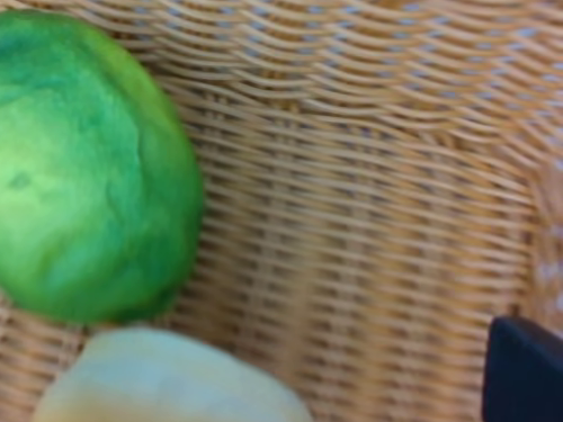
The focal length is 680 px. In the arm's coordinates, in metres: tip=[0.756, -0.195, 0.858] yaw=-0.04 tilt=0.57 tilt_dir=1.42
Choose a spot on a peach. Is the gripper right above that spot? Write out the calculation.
Peach: pixel (169, 391)
Spot straight below the gripper: (194, 338)
Offset right in the picture ~ -0.007 m
Offset up in the picture ~ -0.011 m
Picture right, in the arm's axes = (cos(yaw), sin(yaw)) = (cos(-0.04), sin(-0.04)) = (0.999, -0.040)
Picture up, in the arm's axes = (-sin(yaw), cos(yaw)) = (0.040, 0.999)
Move = offset right * picture right + offset up * picture up = -0.007 * (0.999, -0.040) + (-0.011) * (0.040, 0.999) = (-0.007, -0.011) m
New position = tip + move = (0.756, -0.195) + (-0.007, -0.011) = (0.749, -0.206) m
Distance to move = sqrt((-0.007)**2 + (-0.011)**2) = 0.013 m
Lined up (within 0.02 m)? 0.013 < 0.02, so yes
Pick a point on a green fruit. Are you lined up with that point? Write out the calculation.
Green fruit: pixel (68, 167)
Spot straight below the gripper: (194, 338)
Offset right in the picture ~ -0.032 m
Offset up in the picture ~ 0.041 m
Picture right, in the arm's axes = (cos(yaw), sin(yaw)) = (cos(-0.04), sin(-0.04)) = (0.999, -0.040)
Picture up, in the arm's axes = (-sin(yaw), cos(yaw)) = (0.040, 0.999)
Move = offset right * picture right + offset up * picture up = -0.032 * (0.999, -0.040) + 0.041 * (0.040, 0.999) = (-0.030, 0.042) m
New position = tip + move = (0.756, -0.195) + (-0.030, 0.042) = (0.726, -0.153) m
Distance to move = sqrt((-0.030)**2 + 0.042**2) = 0.052 m
Lined up (within 0.02 m)? 0.052 >= 0.02, so no
